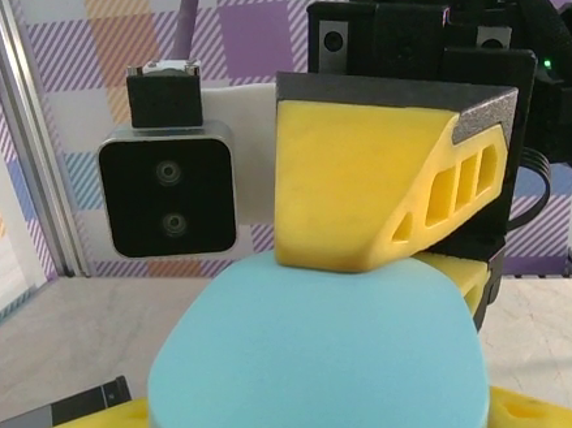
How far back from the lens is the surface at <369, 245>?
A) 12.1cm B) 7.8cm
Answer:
B
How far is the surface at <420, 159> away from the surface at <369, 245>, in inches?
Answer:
0.7in
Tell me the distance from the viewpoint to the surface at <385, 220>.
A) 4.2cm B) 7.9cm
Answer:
B
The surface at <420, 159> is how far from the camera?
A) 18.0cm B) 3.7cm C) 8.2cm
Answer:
C
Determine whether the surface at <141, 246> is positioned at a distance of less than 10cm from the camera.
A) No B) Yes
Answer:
A
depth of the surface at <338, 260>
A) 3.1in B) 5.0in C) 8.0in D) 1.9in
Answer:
A
